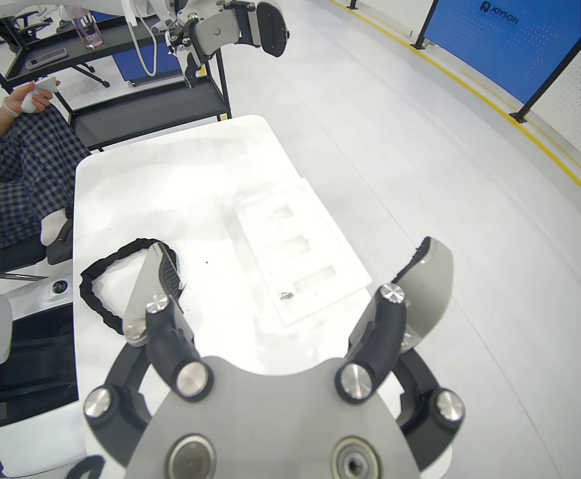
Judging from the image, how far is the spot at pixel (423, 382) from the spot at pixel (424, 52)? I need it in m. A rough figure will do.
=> roughly 3.46 metres
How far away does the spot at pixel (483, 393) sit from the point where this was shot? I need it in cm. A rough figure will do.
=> Estimated at 84 centimetres.
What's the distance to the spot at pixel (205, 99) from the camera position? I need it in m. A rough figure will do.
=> It's 1.06 metres away.
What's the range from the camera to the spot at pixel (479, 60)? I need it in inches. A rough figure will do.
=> It's about 75 inches away.
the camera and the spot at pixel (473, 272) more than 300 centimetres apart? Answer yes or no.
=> No.
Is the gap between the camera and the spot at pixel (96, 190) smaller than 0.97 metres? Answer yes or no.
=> Yes.
